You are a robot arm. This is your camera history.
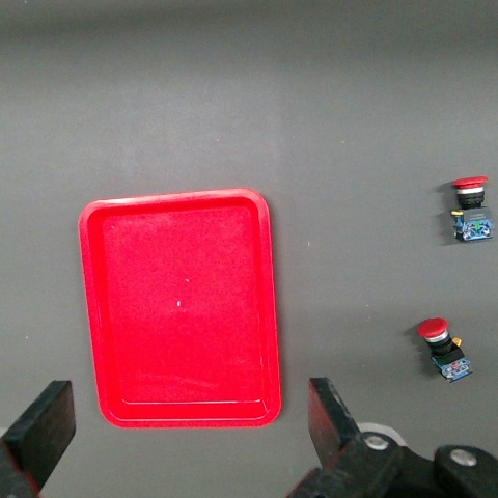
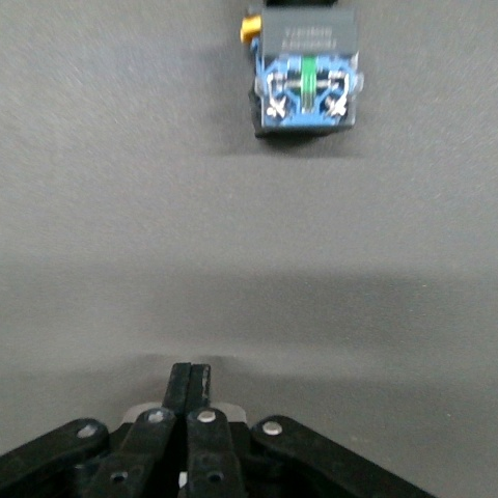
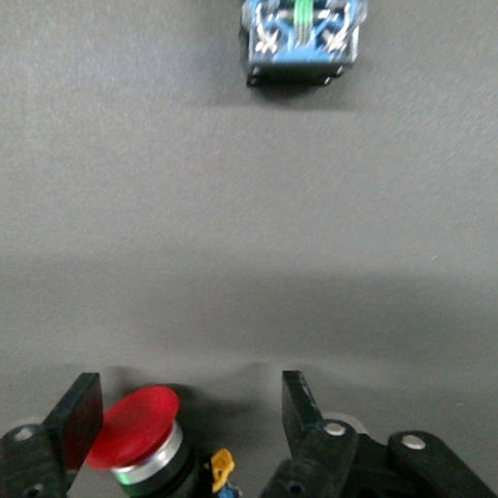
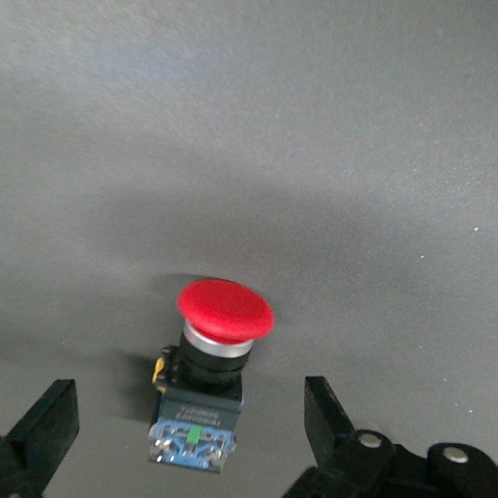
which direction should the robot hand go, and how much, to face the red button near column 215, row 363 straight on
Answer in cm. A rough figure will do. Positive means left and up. -1, +2
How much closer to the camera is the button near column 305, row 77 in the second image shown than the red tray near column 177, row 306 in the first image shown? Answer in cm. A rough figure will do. 45
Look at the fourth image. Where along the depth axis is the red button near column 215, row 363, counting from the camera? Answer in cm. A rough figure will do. 16
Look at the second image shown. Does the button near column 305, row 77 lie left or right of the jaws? right
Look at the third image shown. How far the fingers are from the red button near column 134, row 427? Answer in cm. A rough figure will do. 3
